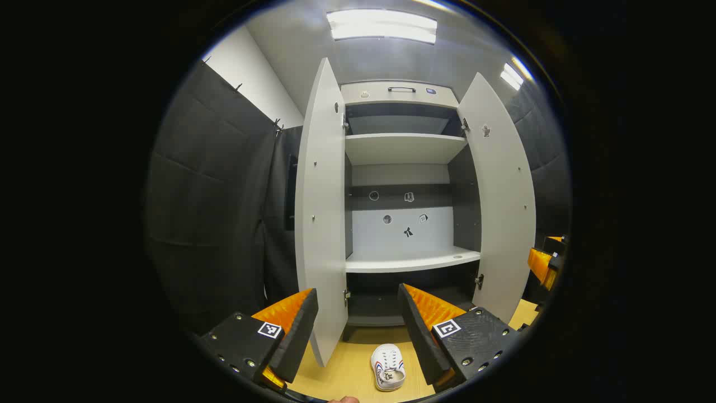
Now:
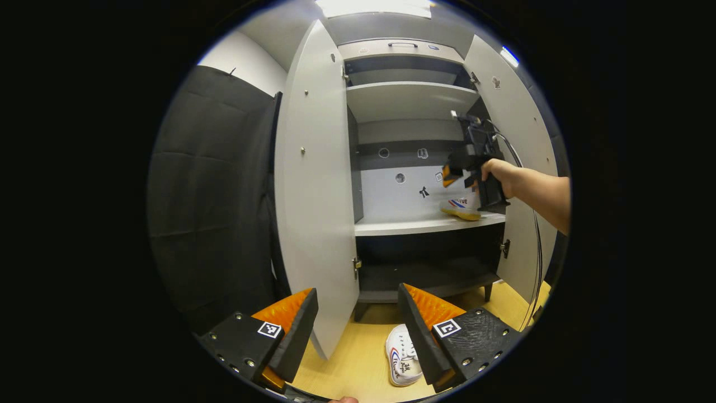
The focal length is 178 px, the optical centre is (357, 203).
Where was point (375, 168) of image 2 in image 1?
[365, 209]
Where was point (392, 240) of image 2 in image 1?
[378, 274]
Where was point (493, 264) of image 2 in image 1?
[469, 294]
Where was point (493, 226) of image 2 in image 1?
[468, 264]
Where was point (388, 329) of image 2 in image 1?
[372, 348]
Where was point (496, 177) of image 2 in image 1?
moved
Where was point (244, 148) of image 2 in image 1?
[244, 173]
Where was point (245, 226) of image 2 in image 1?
[240, 249]
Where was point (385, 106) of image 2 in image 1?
[379, 153]
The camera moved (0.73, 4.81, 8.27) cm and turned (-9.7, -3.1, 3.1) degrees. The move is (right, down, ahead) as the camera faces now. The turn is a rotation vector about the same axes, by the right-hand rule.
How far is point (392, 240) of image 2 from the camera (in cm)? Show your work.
Same point in image 1: (378, 274)
Lens distortion: too large to triangulate
Estimated depth ≈ 61.1 cm
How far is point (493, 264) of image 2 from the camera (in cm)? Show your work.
Same point in image 1: (469, 294)
Lens distortion: too large to triangulate
Estimated depth ≈ 41.2 cm
